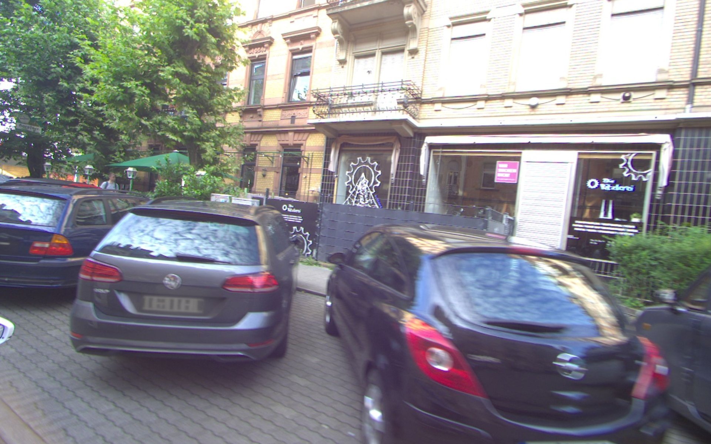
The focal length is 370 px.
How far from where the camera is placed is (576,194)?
9679 millimetres

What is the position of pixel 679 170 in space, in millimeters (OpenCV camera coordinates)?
(7448, -1362, 8446)

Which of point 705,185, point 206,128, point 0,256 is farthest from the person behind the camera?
point 206,128

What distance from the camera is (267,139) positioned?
50.1ft

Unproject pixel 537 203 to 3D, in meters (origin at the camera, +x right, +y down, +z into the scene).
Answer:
(4.97, -0.76, 10.09)

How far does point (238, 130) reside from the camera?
12.9 m

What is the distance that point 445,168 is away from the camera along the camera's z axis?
1291 cm

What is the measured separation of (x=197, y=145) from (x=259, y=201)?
4.26 meters

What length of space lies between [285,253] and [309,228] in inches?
217

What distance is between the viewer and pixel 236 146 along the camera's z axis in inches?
540

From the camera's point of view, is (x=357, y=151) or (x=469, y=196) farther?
(x=469, y=196)

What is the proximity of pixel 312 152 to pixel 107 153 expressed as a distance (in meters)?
9.60

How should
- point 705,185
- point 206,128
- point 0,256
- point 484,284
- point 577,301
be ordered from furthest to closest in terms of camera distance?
point 206,128 → point 705,185 → point 0,256 → point 484,284 → point 577,301

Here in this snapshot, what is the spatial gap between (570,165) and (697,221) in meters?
2.89

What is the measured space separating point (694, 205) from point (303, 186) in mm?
11445

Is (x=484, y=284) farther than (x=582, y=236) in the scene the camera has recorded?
No

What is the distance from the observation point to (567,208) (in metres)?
9.65

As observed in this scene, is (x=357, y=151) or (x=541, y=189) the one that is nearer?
(x=541, y=189)

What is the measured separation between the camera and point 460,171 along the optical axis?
1464cm

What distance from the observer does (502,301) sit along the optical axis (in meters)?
3.03

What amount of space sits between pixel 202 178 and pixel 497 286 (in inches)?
390

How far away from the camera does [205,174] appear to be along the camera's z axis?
10.8 metres

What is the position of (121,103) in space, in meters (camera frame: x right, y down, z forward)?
(-7.71, -4.06, 11.96)
